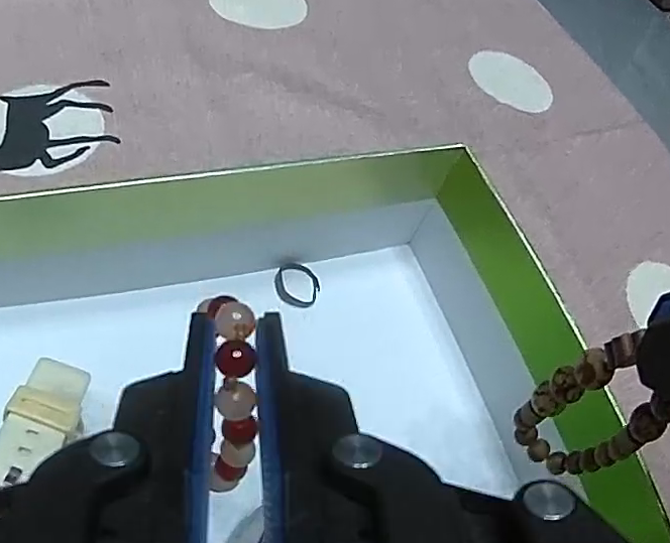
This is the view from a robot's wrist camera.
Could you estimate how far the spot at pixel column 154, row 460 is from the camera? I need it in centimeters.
Approx. 8.2 cm
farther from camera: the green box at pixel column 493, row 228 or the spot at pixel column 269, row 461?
The green box at pixel column 493, row 228
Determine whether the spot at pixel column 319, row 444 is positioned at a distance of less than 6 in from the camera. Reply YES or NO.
YES
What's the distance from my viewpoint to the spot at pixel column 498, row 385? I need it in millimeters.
Approx. 266 mm
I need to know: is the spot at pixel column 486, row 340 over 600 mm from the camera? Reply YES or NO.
NO
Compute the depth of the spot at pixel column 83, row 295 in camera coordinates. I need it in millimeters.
Approx. 248 mm
